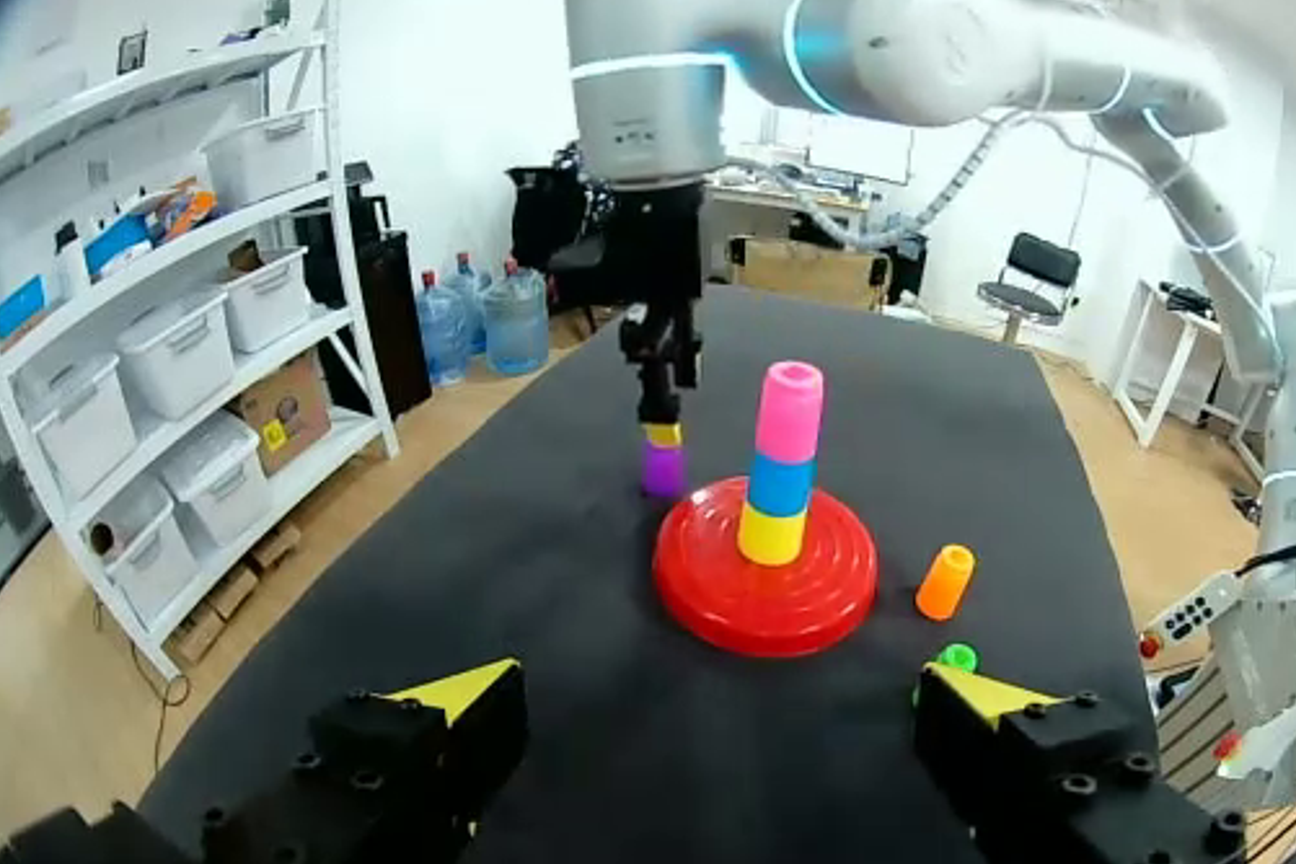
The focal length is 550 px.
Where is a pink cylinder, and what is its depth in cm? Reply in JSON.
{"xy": [792, 389], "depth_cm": 32.0}
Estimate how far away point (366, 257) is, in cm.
142.2
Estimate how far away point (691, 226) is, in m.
0.324
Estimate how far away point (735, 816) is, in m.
0.260
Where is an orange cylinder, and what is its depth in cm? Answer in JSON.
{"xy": [942, 588], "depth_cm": 37.0}
